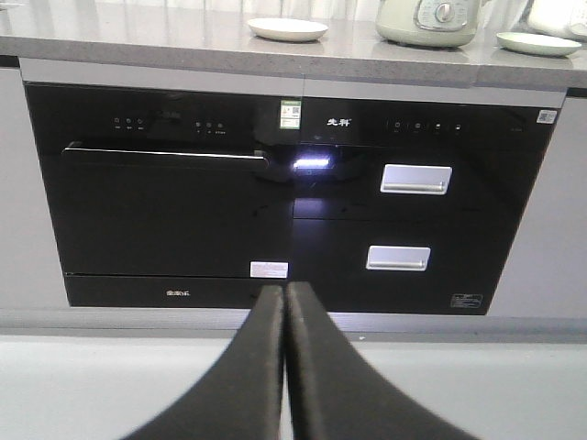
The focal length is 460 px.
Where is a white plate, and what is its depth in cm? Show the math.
Position in the image: (284, 32)
Endpoints: (250, 27), (324, 32)
Span in the image = √((324 − 250)² + (32 − 27)²) = 74 px
Real span ≈ 17.0 cm
Distance = focal length × real span ÷ span in the image = 460 × 17.0 ÷ 74 = 105.7 cm
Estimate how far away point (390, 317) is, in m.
1.318
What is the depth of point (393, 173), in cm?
108.4
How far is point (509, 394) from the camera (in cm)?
121.3
